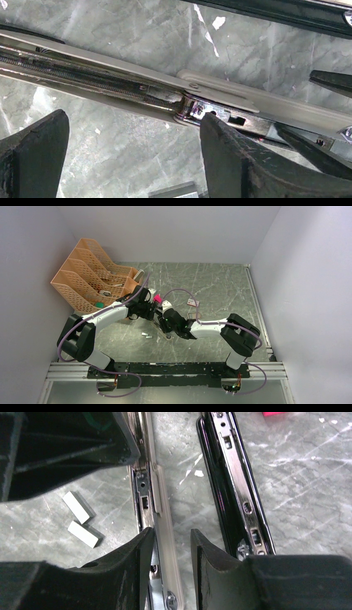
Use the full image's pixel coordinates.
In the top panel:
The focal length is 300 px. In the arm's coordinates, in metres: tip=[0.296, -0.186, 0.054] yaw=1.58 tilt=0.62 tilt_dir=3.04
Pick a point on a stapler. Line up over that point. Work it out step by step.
Stapler: pixel (81, 68)
Spot straight below the gripper: (132, 98)
Error right in the image ≈ -0.028 m
Error up in the image ≈ 0.017 m
Image right, in the arm's axes = (cos(yaw), sin(yaw)) = (cos(1.58), sin(1.58)) = (-0.009, 1.000)
Image up, in the arm's axes = (-sin(yaw), cos(yaw)) = (-1.000, -0.009)
Move = error right × image right + error up × image up = -0.028 × (-0.009, 1.000) + 0.017 × (-1.000, -0.009) = (-0.017, -0.028) m
Goal = tip + move = (0.296, -0.186) + (-0.017, -0.028) = (0.279, -0.214) m
Distance to move = √((-0.017)² + (-0.028)²) = 0.033 m
Lined up before moving (within 0.02 m)? 0.033 ≥ 0.02, so no
